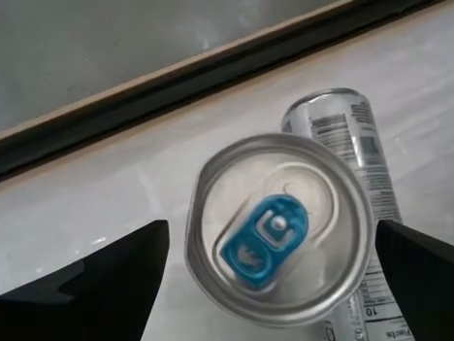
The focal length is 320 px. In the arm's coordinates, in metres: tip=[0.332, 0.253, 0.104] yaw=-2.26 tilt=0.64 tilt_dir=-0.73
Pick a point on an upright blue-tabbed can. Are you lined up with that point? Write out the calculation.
Upright blue-tabbed can: pixel (277, 228)
Going straight down, the gripper lands at: (269, 232)
Offset right in the picture ≈ -0.001 m
Offset up in the picture ≈ -0.002 m
Picture right, in the arm's axes = (cos(yaw), sin(yaw)) = (cos(-2.26), sin(-2.26)) = (-0.636, -0.772)
Picture up, in the arm's axes = (-sin(yaw), cos(yaw)) = (0.772, -0.636)
Move = offset right × picture right + offset up × picture up = -0.001 × (-0.636, -0.772) + (-0.002) × (0.772, -0.636) = (-0.001, 0.002) m
Target = tip + move = (0.332, 0.253) + (-0.001, 0.002) = (0.331, 0.255) m
Length of the move = √((-0.001)² + 0.002²) = 0.002 m
Lined up (within 0.02 m)? 0.002 < 0.02, so yes
